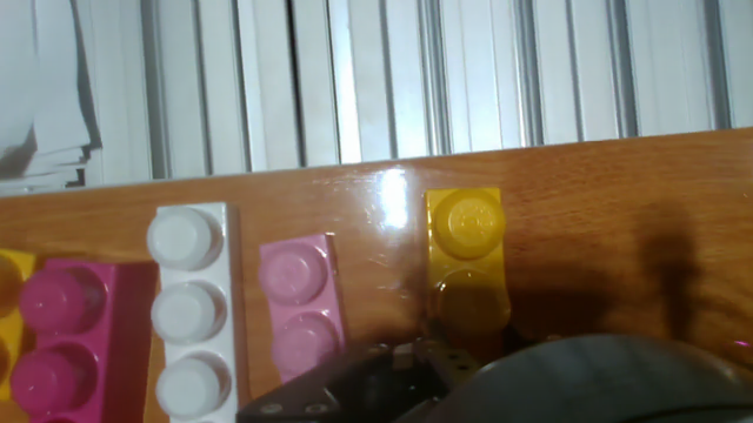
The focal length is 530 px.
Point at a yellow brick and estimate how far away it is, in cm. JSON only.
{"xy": [468, 303], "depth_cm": 18.0}
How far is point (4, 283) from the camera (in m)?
0.212
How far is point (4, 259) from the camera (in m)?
0.218
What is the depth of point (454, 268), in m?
0.183
